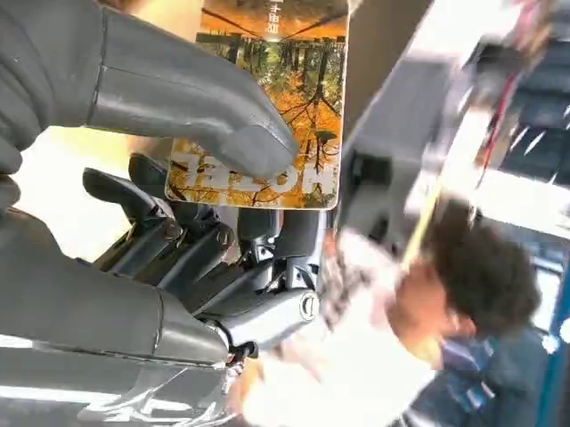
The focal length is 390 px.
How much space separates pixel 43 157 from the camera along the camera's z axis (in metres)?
0.369

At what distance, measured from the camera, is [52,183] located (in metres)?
0.385

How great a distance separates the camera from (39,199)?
377 mm

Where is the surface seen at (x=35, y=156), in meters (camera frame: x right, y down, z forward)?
(-0.236, -0.054, 0.361)

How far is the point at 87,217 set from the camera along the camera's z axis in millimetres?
432

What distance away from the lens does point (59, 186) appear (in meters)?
0.392

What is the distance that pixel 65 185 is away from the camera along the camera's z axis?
1.307ft

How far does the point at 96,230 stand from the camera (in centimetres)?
44.9

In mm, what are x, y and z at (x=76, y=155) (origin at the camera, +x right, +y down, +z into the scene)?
(-217, -61, 398)

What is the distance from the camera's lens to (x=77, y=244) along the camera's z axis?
1.411 ft

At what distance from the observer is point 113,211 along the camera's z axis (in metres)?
0.462
